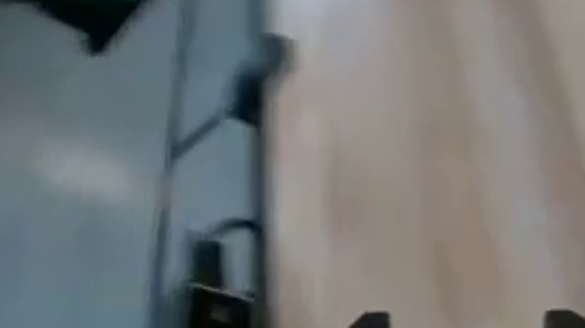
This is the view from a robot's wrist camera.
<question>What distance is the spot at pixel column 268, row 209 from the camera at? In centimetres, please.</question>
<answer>42.4</answer>
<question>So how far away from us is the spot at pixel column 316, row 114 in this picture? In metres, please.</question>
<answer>0.424</answer>
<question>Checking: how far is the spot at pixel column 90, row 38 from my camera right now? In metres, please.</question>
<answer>0.741</answer>
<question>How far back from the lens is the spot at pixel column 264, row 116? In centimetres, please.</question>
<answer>45.1</answer>
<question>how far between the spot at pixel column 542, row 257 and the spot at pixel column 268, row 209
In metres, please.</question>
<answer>0.200</answer>
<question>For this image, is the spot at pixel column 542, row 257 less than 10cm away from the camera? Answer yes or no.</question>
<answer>No.</answer>
